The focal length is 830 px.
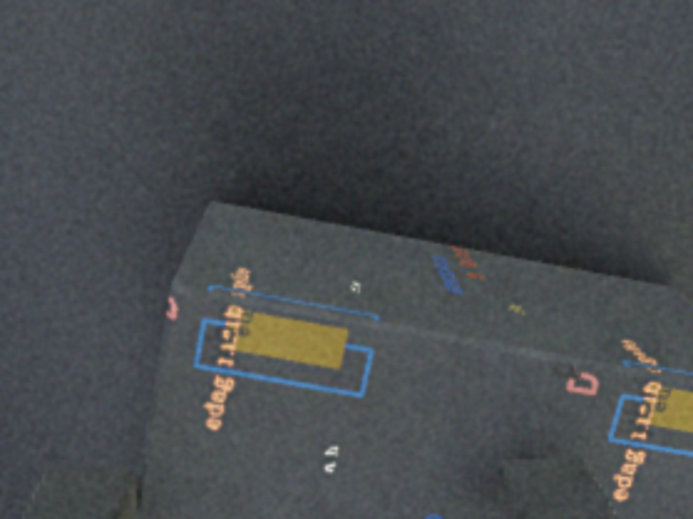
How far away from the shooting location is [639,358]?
116 millimetres

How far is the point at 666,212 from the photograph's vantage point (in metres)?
0.152

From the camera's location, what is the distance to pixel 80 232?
5.85 inches

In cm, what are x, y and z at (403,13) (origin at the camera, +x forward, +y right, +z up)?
(13.9, 1.0, 4.2)

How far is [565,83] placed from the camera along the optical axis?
0.472ft

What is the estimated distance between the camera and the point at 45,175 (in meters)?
0.145

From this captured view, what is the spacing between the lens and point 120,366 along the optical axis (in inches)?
6.19

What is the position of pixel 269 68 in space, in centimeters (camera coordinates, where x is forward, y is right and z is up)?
(14.1, -1.3, 3.3)

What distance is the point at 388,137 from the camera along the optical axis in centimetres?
14.6

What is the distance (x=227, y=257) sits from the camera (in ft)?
0.395

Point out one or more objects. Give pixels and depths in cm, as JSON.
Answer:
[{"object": "box", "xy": [381, 485], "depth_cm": 11.6}]
